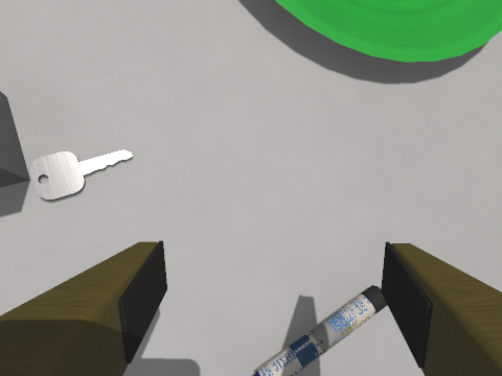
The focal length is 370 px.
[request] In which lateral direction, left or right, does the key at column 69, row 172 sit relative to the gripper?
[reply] left
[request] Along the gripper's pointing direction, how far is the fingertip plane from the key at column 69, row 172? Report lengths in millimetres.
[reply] 45 mm
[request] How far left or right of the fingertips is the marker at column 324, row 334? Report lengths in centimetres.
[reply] 2.4 cm right
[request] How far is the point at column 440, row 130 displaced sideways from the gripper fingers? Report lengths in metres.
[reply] 0.096 m right
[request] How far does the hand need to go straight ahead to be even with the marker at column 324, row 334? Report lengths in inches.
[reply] 1.6 in
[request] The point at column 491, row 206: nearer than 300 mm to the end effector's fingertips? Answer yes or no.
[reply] yes
